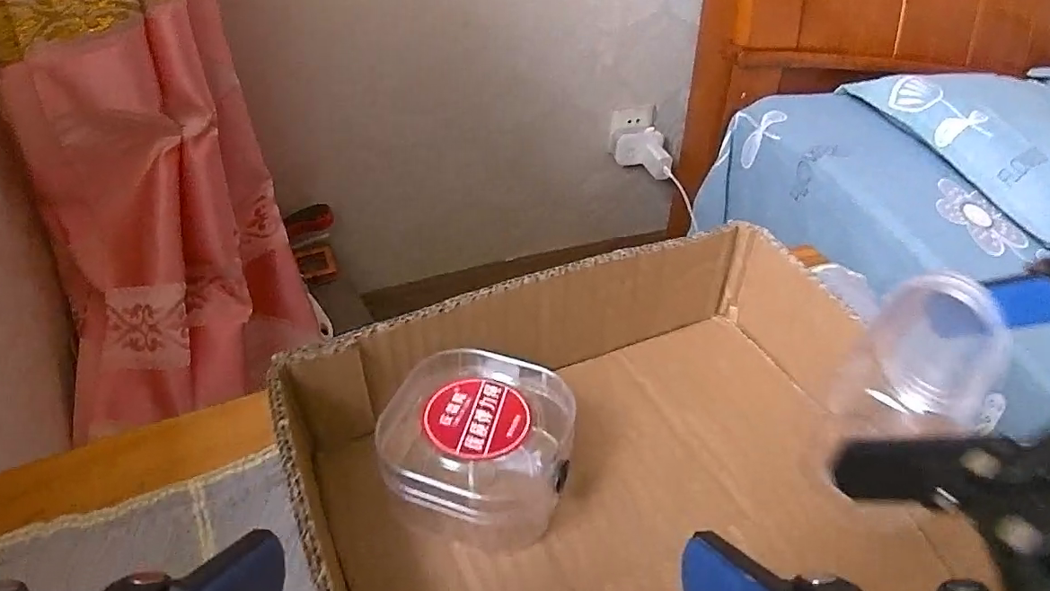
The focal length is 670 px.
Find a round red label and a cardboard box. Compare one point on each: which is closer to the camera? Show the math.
Round red label: at (469, 419), depth: about 25.9 cm
Cardboard box: at (693, 350), depth: about 34.2 cm
Compare the depths: 25.9 < 34.2
Closer: round red label
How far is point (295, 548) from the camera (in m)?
0.276
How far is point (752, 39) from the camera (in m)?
0.785
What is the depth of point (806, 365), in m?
0.309
